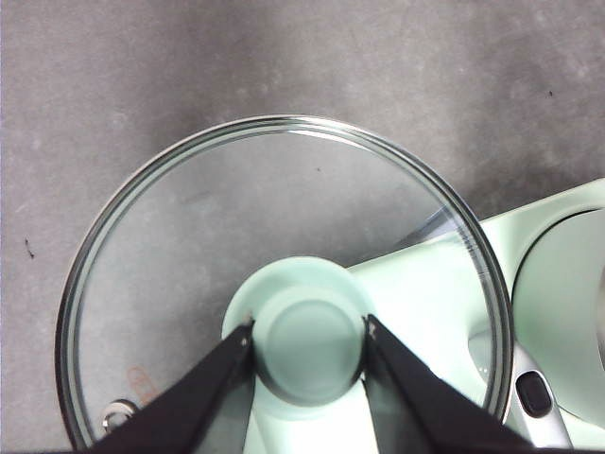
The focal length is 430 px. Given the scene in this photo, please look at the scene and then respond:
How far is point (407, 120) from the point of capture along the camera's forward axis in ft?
1.228

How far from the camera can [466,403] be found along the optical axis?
0.077m

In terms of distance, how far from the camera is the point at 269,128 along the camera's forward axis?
160 mm

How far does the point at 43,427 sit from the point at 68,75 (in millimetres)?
274

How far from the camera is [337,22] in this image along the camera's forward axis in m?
0.378

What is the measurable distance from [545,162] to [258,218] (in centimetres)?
25.8

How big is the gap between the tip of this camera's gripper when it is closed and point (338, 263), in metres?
0.233

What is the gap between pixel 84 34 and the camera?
0.354 meters

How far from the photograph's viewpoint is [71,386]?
0.433 ft

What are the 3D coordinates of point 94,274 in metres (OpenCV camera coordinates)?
(-0.068, 0.015, 0.137)

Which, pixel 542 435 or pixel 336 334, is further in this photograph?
pixel 542 435

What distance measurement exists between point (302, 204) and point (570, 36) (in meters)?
0.297

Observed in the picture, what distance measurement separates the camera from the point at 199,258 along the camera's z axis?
0.344 m

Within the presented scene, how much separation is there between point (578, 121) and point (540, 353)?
0.754ft

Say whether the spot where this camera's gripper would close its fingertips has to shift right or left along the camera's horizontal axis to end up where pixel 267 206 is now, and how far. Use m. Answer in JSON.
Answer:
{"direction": "left", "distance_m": 0.036}

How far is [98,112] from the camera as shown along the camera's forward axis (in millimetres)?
348

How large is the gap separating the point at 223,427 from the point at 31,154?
337mm

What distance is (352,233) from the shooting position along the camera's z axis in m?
0.359

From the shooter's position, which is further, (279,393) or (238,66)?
(238,66)

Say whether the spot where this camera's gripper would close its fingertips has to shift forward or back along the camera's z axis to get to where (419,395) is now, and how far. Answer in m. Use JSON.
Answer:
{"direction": "back", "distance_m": 0.044}

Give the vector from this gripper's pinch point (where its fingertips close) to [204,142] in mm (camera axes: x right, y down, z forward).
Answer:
(-38, -60, 28)

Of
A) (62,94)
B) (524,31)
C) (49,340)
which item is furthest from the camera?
(524,31)

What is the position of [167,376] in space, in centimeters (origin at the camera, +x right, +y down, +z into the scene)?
(-10.9, 11.5, 33.1)

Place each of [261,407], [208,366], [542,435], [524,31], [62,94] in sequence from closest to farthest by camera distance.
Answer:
[208,366] → [261,407] → [542,435] → [62,94] → [524,31]

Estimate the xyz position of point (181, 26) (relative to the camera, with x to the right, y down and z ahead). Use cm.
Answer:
(-10.8, -16.9, 36.3)

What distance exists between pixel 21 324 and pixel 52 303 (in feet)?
0.089

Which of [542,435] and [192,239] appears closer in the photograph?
[542,435]
